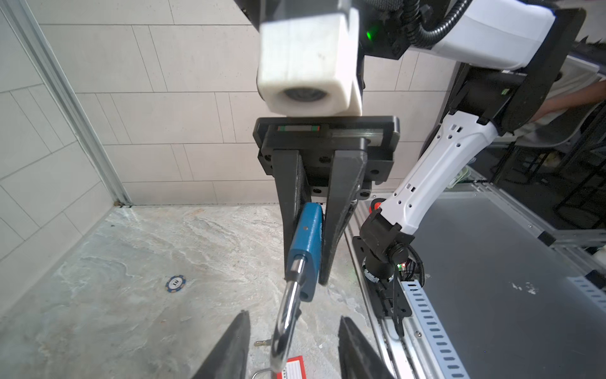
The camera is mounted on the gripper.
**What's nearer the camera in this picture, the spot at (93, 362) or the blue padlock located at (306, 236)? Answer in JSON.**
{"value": "blue padlock located at (306, 236)"}

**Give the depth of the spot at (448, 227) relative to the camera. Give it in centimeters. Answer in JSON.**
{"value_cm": 60}

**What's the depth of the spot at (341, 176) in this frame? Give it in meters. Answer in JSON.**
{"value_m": 0.13}

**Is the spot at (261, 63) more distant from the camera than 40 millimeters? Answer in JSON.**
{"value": true}

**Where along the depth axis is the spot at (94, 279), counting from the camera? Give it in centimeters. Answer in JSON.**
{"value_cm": 48}

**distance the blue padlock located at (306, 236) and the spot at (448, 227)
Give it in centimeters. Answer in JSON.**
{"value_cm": 66}

